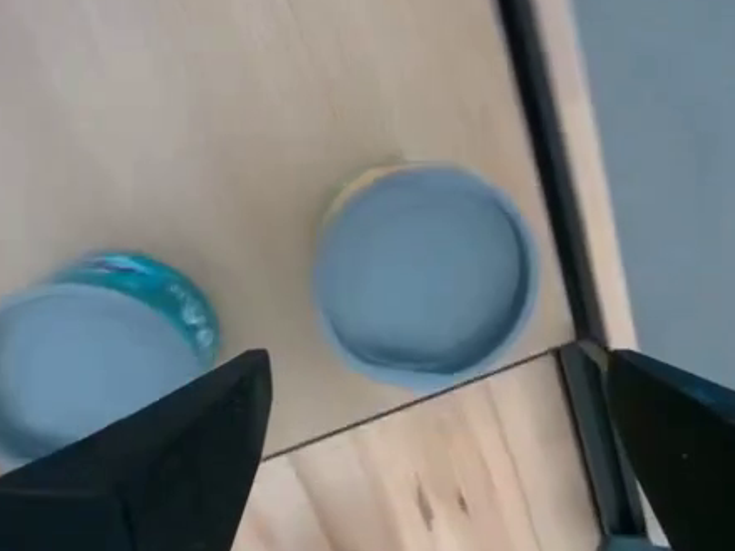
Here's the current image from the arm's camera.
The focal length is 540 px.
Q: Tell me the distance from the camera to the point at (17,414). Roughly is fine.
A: 16 centimetres
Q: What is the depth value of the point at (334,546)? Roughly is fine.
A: 28 centimetres
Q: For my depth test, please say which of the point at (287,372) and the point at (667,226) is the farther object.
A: the point at (667,226)
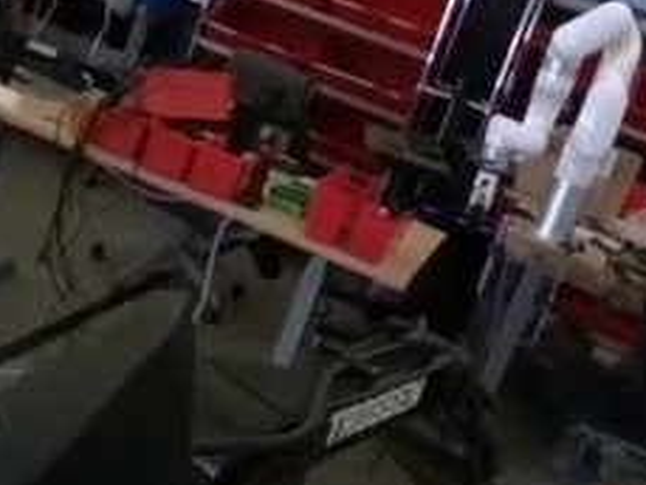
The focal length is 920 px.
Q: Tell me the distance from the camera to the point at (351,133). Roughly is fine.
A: 387 centimetres
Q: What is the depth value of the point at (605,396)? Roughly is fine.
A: 282 centimetres
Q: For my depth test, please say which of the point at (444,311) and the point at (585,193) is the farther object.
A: the point at (444,311)
